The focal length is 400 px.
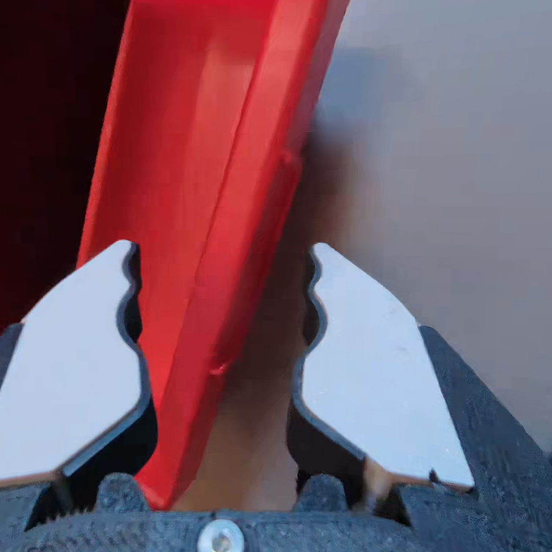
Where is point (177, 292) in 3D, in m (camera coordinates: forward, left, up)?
(0.184, 0.049, -0.007)

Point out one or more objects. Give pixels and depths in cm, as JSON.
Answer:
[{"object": "red bin", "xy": [262, 108], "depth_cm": 11.5}]

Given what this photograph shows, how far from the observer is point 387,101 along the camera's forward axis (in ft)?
0.518

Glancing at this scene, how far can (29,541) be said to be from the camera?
4.6 cm

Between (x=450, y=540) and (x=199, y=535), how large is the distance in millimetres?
34

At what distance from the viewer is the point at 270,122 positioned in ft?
0.378

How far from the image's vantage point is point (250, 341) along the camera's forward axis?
0.187 metres

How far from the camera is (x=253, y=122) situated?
0.117 m

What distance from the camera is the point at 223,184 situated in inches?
4.84

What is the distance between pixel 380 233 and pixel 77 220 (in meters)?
0.140

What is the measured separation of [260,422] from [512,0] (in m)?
0.191

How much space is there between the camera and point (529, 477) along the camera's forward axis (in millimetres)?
68

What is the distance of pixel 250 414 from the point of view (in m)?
0.193

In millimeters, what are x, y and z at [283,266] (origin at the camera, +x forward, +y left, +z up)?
(178, -1, 5)
